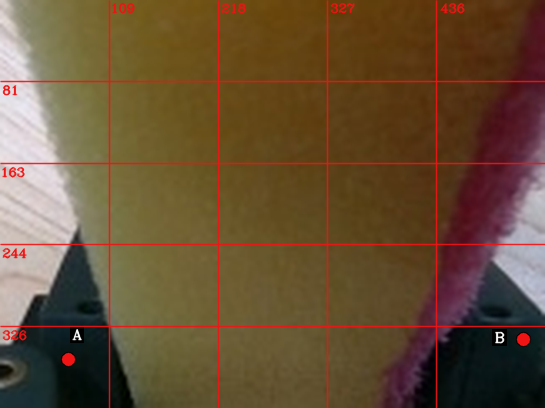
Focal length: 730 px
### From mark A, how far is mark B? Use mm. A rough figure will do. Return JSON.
{"answer_mm": 47}

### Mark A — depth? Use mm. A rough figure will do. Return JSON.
{"answer_mm": 74}

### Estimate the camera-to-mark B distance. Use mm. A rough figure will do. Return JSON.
{"answer_mm": 77}

